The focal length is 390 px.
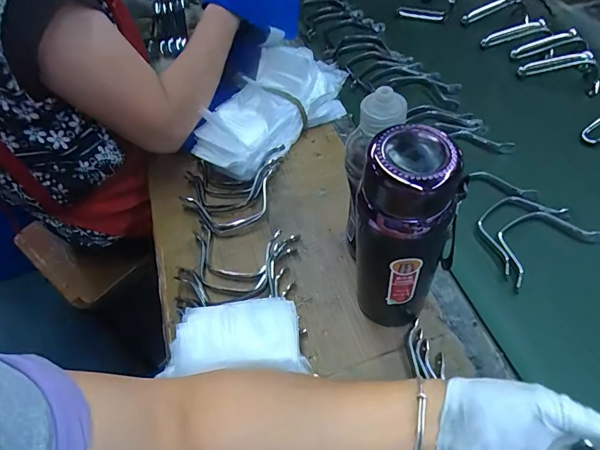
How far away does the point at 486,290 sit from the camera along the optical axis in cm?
46.7

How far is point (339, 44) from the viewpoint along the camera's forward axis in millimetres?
793

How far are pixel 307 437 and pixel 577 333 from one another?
33.8 cm

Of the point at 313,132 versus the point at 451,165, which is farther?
the point at 313,132

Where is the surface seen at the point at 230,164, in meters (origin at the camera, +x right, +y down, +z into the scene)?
(-0.097, -0.085, 0.544)

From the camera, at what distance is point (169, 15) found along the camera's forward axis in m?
0.831

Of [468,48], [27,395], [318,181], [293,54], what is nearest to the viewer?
[27,395]

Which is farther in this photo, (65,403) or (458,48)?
(458,48)

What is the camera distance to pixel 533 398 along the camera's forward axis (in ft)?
0.900

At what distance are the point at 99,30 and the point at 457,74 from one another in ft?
1.929

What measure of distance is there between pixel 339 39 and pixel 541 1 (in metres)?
0.478

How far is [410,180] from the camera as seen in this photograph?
0.260 m

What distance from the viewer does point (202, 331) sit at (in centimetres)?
38.2

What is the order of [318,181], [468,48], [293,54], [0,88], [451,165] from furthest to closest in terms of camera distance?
[468,48] → [293,54] → [318,181] → [0,88] → [451,165]

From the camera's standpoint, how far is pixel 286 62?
2.107ft

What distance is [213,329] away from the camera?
15.03 inches

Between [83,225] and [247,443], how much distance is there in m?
0.489

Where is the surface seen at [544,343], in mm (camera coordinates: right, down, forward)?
(277, 134, 441)

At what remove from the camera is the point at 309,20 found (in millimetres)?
880

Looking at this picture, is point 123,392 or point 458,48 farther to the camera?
point 458,48

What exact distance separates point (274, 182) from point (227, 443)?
0.372 metres

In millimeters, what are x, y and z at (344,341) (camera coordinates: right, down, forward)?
(50, 132, 439)

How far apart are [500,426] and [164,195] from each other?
0.500 m
